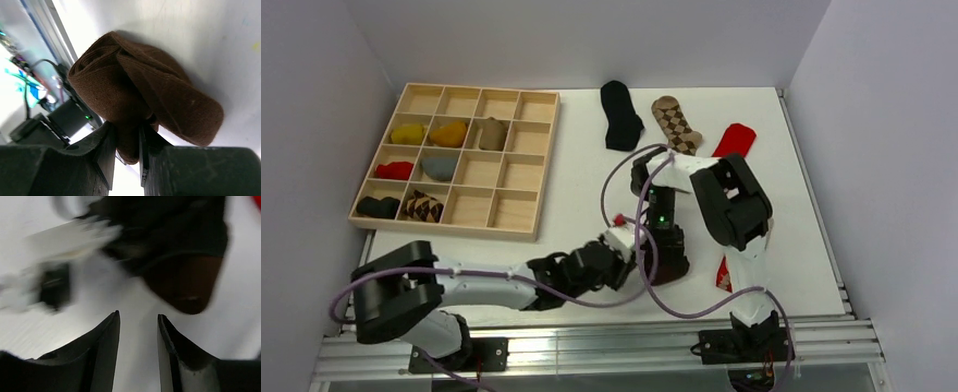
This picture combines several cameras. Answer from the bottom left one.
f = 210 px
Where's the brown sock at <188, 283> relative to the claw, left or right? right
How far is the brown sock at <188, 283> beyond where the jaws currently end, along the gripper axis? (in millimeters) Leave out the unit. 57
